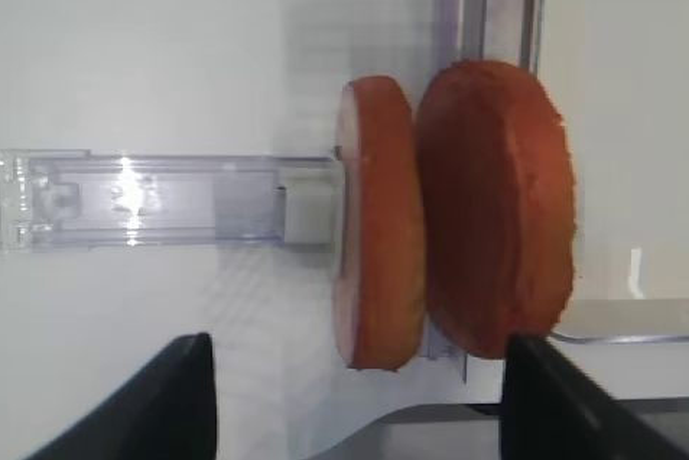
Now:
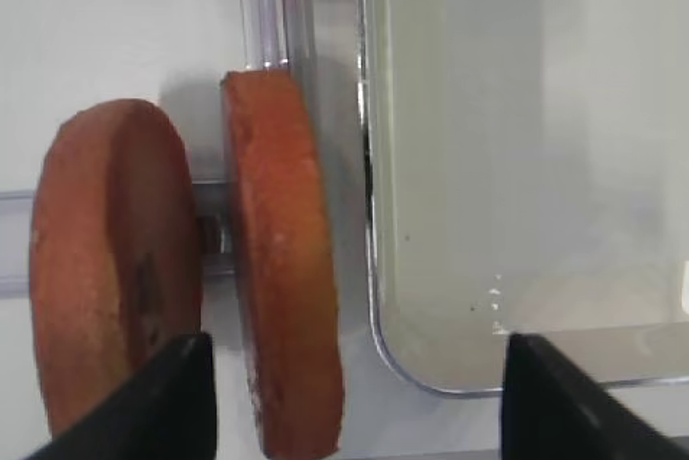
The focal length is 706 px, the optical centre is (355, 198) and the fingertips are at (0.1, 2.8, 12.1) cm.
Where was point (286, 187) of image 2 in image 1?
[542, 136]
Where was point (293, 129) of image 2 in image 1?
[542, 99]
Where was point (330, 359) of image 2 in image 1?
[567, 263]
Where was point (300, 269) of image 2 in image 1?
[555, 193]
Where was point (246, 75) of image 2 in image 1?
[483, 63]
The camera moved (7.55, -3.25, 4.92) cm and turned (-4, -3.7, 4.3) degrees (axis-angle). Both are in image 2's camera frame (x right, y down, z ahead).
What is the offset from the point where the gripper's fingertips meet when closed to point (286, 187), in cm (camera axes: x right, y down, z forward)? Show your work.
Match in image 1: (542, 136)
Lens distortion: small
Corrected for the turn = (542, 136) rotated by (4, 3.7, -4.3) degrees = (586, 68)
Shift in x = 586 − 286 = 300 px
Pixels from centre = 586 − 355 = 231 px
Depth = (focal length × move right − pixels from centre × move ahead) ÷ shift = (706 × 7.55 − 231 × 4.92) ÷ 300 = (5330.3 − 1136.52) ÷ 300 = 4193.78 ÷ 300 = 14.0 cm
Right of the camera = (x − centre x) × depth ÷ focal length = (286 − 355) × 14.0 ÷ 706 = -1.4 cm
Down from the camera = (y − centre y) × depth ÷ focal length = (187 − 198) × 14.0 ÷ 706 = -0.2 cm
From the fingertips = (right, down, depth) − fingertips = (-1.4, -0.2, 14.0) − (0.1, 2.8, 12.1) = (-1.5, -3.0, 1.9) cm
Between the fingers? no
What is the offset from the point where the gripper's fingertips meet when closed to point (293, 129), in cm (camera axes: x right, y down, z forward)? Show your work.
Match in image 1: (542, 99)
Lens distortion: small
Corrected for the turn = (542, 99) rotated by (4, 3.7, -4.3) degrees = (584, 30)
Shift in x = 584 − 293 = 291 px
Pixels from centre = 584 − 355 = 229 px
Depth = (focal length × move right − pixels from centre × move ahead) ÷ shift = (706 × 7.55 − 229 × 4.92) ÷ 291 = (5330.3 − 1126.68) ÷ 291 = 4203.62 ÷ 291 = 14.4 cm
Right of the camera = (x − centre x) × depth ÷ focal length = (293 − 355) × 14.4 ÷ 706 = -1.3 cm
Down from the camera = (y − centre y) × depth ÷ focal length = (129 − 198) × 14.4 ÷ 706 = -1.4 cm
From the fingertips = (right, down, depth) − fingertips = (-1.3, -1.4, 14.4) − (0.1, 2.8, 12.1) = (-1.4, -4.2, 2.3) cm
Between the fingers? no
